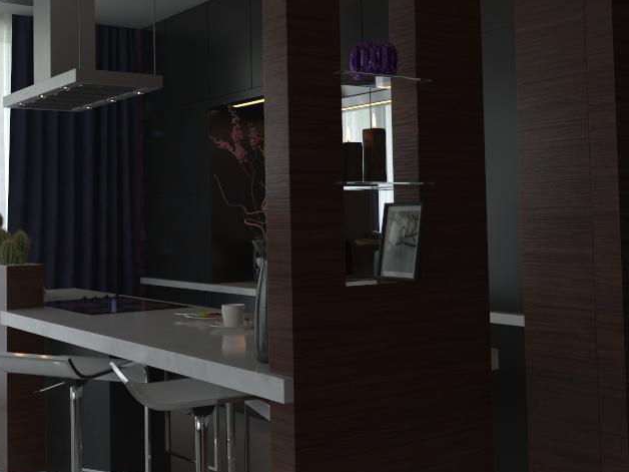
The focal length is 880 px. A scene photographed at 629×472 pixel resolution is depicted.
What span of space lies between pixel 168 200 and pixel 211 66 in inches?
40.1

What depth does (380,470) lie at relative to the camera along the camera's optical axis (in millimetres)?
2429

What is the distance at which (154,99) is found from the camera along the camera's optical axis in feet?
20.0

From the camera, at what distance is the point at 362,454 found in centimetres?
239

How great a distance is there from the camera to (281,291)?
7.49 ft

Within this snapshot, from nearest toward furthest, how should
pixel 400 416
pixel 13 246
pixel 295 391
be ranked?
pixel 295 391 < pixel 400 416 < pixel 13 246

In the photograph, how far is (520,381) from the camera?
363cm

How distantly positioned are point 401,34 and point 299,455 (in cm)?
120

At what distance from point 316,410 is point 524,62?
5.68 feet

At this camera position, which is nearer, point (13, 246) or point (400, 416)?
point (400, 416)

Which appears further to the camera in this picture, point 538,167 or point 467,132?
point 538,167

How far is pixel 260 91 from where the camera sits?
504cm

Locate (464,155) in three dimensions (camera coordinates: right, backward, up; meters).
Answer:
(0.44, -2.63, 0.24)

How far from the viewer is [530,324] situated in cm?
340

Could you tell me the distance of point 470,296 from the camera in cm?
264

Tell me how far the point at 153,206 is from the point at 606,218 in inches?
145

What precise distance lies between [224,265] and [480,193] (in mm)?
3126

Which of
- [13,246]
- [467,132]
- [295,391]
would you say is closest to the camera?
[295,391]

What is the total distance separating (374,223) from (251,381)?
3.04 meters

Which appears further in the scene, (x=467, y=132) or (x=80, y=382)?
(x=80, y=382)

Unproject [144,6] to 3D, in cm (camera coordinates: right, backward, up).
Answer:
(-110, -560, 149)

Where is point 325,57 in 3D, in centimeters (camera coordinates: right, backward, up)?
(3, -231, 47)

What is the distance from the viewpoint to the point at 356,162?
94.8 inches
